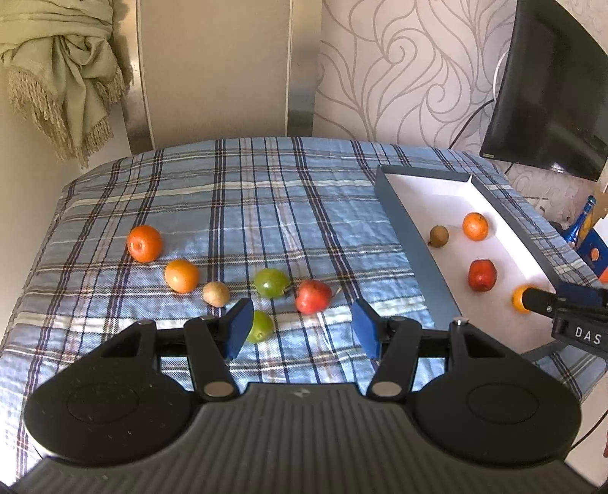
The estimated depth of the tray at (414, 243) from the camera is 27 cm.
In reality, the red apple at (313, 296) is 3 cm wide.
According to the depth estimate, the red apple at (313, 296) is 23 cm from the camera.
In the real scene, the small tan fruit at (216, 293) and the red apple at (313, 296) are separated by 8 cm, point to point.
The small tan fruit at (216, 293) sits 23 cm from the camera.
